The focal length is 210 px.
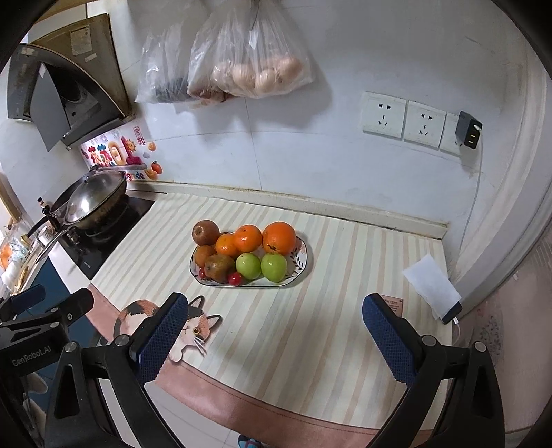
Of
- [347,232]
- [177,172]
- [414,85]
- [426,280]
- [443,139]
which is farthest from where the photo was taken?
[177,172]

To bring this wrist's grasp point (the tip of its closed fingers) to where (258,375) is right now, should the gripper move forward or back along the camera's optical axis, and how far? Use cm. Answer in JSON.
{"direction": "forward", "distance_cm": 19.4}

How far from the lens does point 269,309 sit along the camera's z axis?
0.42 metres

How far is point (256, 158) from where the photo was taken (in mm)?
545

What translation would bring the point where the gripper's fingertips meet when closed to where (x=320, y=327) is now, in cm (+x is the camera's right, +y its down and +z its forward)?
(8.7, 14.3, 24.7)

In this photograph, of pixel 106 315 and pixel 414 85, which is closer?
pixel 414 85

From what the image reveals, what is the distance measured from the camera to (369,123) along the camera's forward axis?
365 millimetres

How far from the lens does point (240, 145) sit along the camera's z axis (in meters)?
0.53

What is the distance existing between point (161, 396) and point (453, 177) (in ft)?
2.60

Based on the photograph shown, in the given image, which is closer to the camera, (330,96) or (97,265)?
(330,96)

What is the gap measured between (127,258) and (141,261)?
7.1 cm

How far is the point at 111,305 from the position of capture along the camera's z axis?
441mm

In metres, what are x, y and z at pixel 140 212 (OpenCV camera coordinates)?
(-0.528, -0.087, 0.717)

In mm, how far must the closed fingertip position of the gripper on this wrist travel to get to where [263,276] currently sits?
339

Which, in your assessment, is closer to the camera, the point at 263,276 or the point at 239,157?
the point at 263,276

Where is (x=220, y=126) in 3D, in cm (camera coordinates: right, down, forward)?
(-14.3, -28.6, 50.2)

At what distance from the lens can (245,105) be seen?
1.434 ft

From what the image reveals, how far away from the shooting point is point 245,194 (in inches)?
25.40

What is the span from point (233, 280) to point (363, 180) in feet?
1.24

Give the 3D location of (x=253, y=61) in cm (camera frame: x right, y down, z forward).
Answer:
(-3.8, -30.4, 28.3)

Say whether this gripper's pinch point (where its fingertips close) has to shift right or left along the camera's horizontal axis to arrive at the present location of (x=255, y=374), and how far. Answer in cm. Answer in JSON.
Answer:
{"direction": "left", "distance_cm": 3.6}

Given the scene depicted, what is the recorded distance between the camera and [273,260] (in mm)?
423

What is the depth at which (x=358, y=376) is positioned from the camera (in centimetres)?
29.6

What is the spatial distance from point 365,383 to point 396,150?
46.9cm

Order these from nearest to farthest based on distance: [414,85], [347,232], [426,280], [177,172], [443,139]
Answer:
[414,85]
[443,139]
[426,280]
[347,232]
[177,172]

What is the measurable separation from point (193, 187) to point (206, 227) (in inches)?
11.94

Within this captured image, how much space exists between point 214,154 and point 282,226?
318mm
